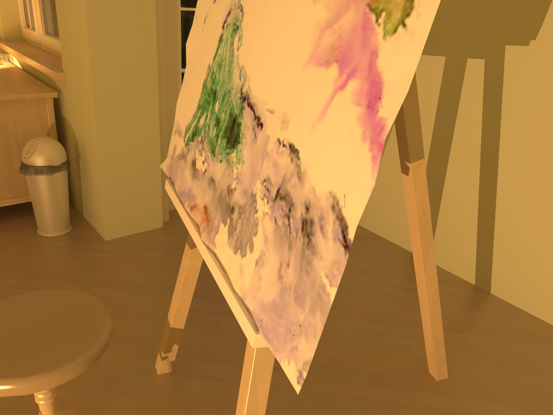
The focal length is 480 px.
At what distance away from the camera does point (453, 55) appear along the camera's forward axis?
2307mm

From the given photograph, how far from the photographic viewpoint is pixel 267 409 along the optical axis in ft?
5.37

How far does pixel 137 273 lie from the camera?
236cm

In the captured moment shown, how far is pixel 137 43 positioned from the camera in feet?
7.74

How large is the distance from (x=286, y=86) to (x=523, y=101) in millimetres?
1631

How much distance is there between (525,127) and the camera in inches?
83.2

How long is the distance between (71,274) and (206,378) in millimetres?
969

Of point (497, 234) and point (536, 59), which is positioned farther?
point (497, 234)

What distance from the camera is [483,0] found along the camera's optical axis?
214cm

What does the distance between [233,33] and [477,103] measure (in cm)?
153

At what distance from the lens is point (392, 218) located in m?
2.81

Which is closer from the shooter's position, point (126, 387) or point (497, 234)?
point (126, 387)

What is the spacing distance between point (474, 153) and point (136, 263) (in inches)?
69.5

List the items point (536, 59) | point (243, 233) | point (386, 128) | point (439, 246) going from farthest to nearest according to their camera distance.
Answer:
point (439, 246), point (536, 59), point (243, 233), point (386, 128)

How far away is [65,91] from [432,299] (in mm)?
2220

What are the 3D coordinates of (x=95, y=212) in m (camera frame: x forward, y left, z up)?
(2.69, 1.02, -0.03)

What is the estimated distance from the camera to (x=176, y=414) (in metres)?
1.59

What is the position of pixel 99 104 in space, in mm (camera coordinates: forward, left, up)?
(2353, 869, 506)

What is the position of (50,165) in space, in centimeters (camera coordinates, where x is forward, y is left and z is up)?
(248, 117, 22)

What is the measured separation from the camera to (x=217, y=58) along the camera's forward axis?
1243 millimetres

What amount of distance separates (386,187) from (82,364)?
2107mm

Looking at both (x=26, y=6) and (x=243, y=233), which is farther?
(x=26, y=6)

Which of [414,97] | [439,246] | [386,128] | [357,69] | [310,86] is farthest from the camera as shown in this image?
[439,246]
